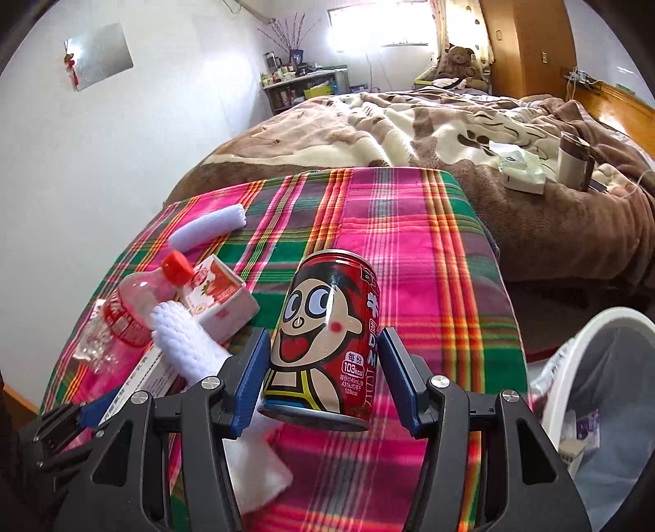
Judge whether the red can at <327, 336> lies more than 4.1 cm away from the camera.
Yes.
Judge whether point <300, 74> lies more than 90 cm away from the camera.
Yes.
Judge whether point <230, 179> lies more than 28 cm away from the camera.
Yes.
